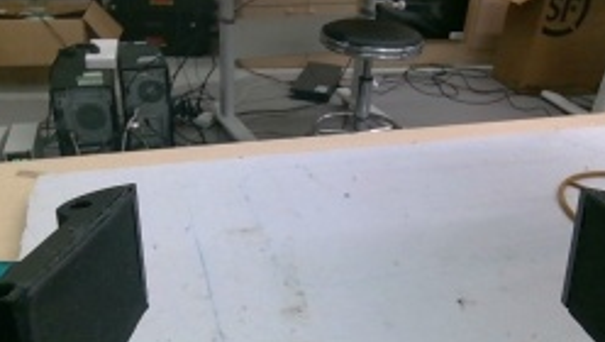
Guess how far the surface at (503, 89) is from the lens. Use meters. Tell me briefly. Somewhere near 2.97 m.
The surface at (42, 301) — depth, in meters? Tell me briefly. Somewhere near 0.06 m.
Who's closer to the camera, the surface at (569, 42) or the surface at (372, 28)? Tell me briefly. Going with the surface at (372, 28).
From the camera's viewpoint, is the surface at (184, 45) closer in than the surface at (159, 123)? No
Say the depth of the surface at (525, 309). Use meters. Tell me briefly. Somewhere near 0.37 m.
